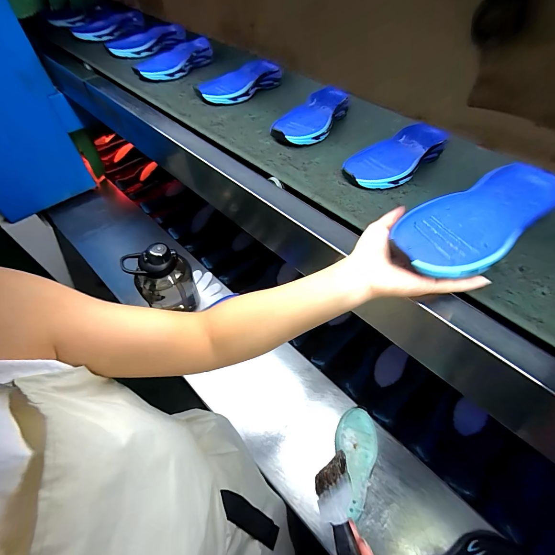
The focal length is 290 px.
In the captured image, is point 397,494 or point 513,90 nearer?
point 513,90

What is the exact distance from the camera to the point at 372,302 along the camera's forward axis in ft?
2.314

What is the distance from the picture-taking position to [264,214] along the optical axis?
0.689m

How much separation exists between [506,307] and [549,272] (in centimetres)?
9.7

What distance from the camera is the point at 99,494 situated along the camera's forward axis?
6.57 inches

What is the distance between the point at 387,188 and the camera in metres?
0.449

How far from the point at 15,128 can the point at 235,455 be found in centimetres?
117.0

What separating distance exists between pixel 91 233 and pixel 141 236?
0.513ft

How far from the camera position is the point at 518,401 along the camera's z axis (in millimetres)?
607

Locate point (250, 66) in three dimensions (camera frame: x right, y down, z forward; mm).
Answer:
(-62, -490, 670)

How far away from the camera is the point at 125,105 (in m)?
0.596

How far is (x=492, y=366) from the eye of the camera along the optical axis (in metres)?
0.627

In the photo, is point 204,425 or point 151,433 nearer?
point 151,433

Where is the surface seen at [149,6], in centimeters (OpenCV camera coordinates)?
(-8.5, -18.0, 19.1)

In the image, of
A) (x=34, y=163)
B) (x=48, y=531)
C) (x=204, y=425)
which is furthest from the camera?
(x=34, y=163)

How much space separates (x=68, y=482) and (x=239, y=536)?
343 mm

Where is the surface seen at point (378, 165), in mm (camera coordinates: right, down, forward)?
(163, -182, 467)

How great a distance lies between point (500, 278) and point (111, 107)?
76.9 centimetres

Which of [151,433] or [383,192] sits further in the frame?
[383,192]

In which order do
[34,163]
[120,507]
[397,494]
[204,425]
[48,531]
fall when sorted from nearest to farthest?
[48,531] → [120,507] → [204,425] → [397,494] → [34,163]

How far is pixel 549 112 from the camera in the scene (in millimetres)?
88

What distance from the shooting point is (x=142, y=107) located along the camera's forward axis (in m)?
0.588

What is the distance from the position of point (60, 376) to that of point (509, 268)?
480 millimetres
